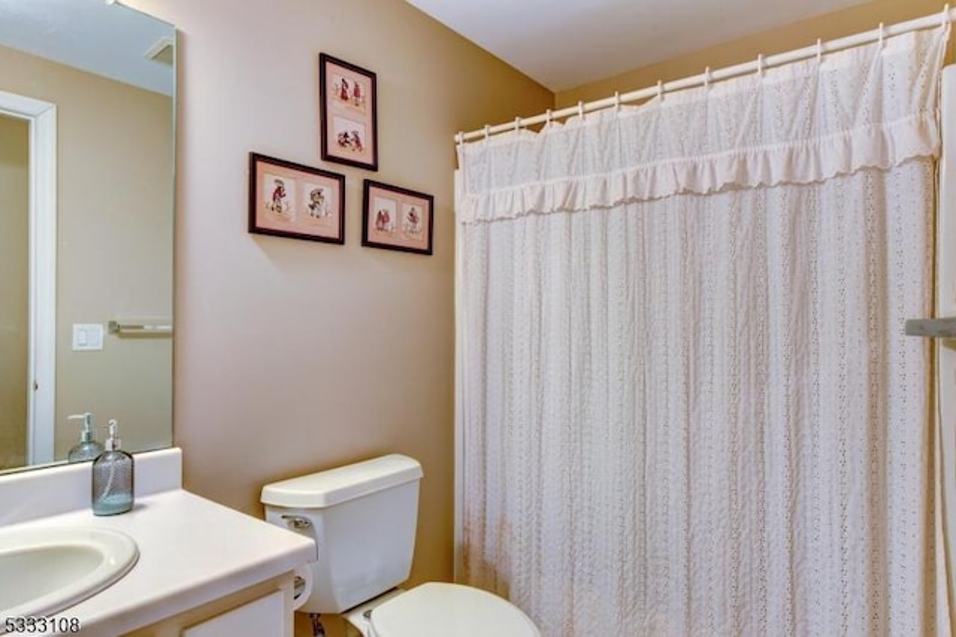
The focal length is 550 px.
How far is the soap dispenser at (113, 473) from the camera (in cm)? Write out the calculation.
Edges: (113, 418), (112, 515)
Real size ≈ 20.0 cm
Size in pixels = √((113 - 112)² + (515 - 418)²) = 97 px
Depth = focal length × real size / size in pixels = 550 × 20.0 / 97 = 113.4 cm
